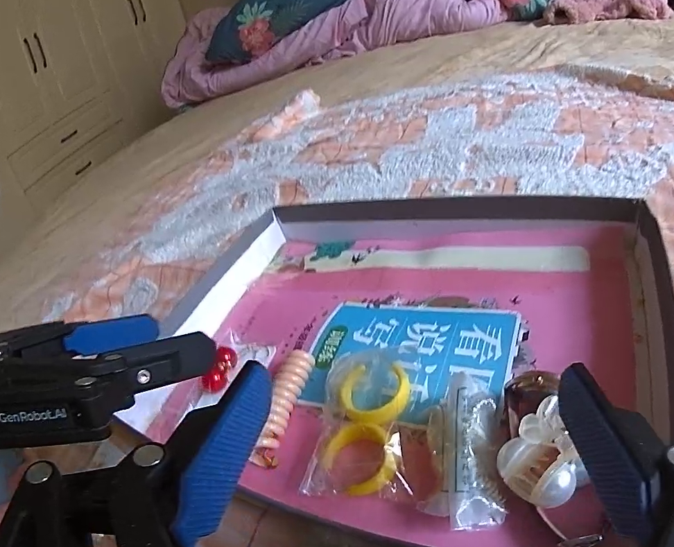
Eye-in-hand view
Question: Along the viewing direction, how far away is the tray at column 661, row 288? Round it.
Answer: About 7 inches.

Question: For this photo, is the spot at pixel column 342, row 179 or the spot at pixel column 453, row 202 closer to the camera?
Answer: The spot at pixel column 453, row 202.

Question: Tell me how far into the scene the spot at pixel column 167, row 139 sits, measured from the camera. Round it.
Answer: About 46 inches.

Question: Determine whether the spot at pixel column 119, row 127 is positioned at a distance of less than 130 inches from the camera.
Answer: Yes.

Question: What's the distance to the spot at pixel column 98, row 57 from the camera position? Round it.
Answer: About 77 inches.

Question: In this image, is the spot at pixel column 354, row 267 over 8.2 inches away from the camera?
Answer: Yes.

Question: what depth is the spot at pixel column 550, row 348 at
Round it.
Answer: About 8 inches.

